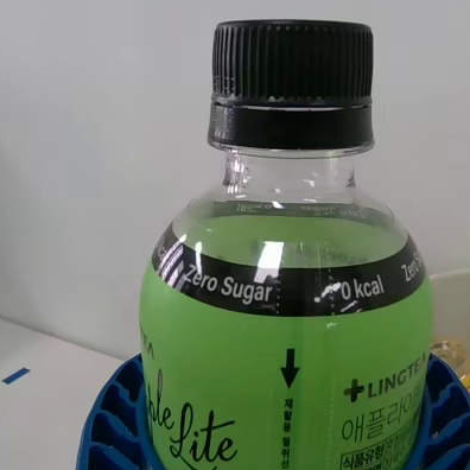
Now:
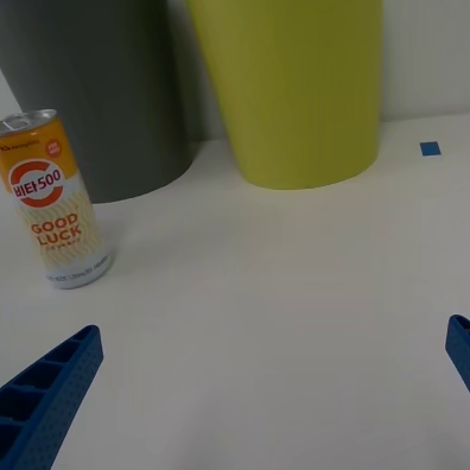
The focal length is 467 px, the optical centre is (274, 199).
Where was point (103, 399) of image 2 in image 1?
out of view
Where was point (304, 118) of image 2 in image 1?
out of view
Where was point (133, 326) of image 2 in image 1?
out of view
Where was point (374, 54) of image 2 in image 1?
out of view
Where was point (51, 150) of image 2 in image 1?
out of view
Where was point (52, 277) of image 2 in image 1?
out of view
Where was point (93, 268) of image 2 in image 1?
out of view
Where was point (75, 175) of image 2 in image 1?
out of view
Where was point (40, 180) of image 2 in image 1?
out of view
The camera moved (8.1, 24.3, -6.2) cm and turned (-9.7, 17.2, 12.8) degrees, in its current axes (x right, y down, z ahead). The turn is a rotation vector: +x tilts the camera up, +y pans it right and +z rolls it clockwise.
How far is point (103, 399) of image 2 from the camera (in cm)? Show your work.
Match in image 1: out of view, so can't triangulate
Depth ≈ 26.6 cm
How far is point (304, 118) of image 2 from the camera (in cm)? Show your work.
Match in image 1: out of view, so can't triangulate
Depth ≈ 42.9 cm
